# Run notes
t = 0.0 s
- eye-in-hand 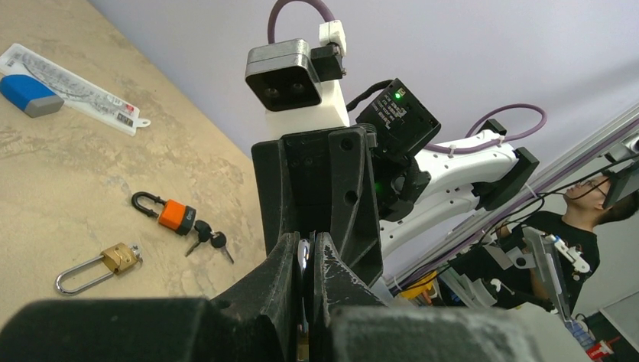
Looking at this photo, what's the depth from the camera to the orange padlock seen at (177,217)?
45.5 cm.
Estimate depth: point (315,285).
8.9 cm.
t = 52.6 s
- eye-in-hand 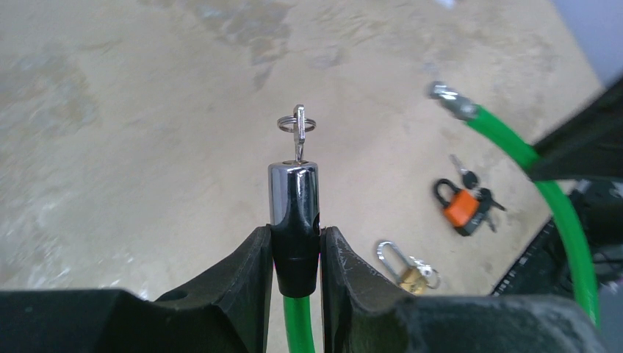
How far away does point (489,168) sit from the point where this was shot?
43.9 cm.
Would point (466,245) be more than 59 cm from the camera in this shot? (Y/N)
N.
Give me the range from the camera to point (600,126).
16.9 cm.
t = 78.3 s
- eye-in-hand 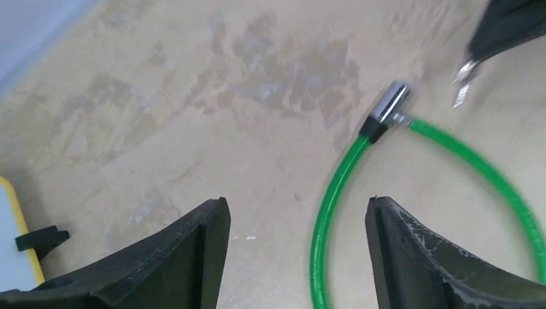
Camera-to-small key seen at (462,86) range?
31.2 cm.
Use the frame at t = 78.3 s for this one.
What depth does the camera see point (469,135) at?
32.1 cm.
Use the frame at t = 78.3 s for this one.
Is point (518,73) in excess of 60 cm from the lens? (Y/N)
N.
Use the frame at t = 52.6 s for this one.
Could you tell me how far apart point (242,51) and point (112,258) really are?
23.6 cm.
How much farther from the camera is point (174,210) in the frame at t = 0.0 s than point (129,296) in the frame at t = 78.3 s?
38.2 cm.
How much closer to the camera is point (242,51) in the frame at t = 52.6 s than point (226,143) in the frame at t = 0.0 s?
41.1 cm.
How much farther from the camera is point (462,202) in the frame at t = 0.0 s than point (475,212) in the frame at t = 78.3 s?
18.9 cm.
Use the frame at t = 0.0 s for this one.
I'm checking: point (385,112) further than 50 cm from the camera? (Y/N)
N.
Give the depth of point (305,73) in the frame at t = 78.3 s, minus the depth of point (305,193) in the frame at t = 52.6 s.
24.9 cm.
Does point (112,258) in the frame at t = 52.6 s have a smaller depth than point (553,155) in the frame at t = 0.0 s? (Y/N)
Y.
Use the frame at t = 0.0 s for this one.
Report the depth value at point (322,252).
11.5 cm.
